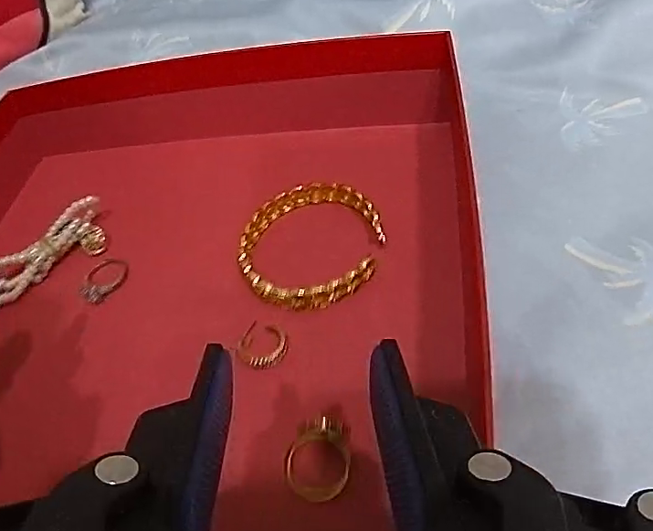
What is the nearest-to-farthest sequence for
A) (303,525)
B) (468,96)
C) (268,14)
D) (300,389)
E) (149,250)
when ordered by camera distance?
1. (303,525)
2. (300,389)
3. (149,250)
4. (468,96)
5. (268,14)

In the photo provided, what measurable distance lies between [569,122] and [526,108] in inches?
0.89

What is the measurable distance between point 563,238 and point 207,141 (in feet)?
0.587

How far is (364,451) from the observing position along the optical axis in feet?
0.543

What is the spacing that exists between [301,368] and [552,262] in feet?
0.325

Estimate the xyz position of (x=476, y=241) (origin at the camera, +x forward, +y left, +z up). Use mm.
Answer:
(152, -41, 6)

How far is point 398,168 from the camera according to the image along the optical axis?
0.800 feet

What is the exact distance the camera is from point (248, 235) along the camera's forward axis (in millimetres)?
225

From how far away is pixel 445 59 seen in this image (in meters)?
0.230

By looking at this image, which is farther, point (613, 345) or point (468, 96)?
point (468, 96)

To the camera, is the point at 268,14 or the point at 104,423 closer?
the point at 104,423

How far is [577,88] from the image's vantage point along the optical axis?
0.814 ft

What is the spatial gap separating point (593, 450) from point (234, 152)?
207mm

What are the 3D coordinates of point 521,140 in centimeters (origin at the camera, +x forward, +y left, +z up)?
(24.2, -8.8, 5.5)

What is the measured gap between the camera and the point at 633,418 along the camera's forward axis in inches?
6.08

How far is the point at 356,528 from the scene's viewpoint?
0.150 meters

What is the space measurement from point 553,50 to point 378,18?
4.01 inches

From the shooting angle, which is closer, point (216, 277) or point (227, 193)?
point (216, 277)

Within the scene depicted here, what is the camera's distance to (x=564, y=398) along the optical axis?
0.540 feet

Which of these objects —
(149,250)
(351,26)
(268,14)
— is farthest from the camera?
(268,14)

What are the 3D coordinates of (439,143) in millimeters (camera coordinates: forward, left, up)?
(249, -52, 54)

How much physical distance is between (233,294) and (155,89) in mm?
123

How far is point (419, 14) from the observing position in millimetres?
293
